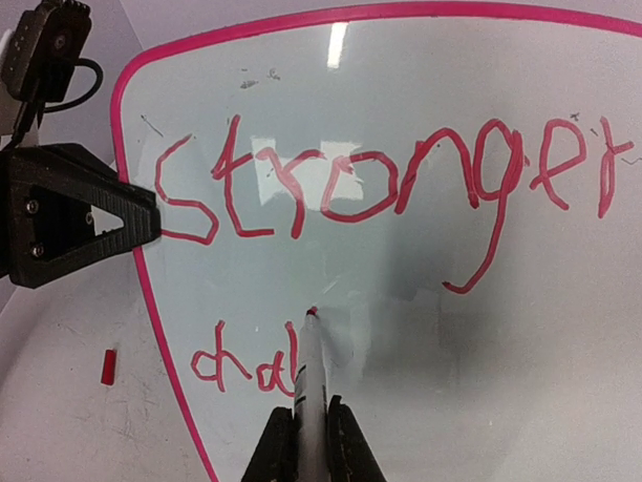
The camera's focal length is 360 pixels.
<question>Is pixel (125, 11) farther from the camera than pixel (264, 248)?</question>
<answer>yes</answer>
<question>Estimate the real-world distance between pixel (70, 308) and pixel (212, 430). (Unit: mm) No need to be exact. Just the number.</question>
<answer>360</answer>
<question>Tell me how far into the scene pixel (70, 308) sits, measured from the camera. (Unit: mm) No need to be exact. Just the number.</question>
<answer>407</answer>
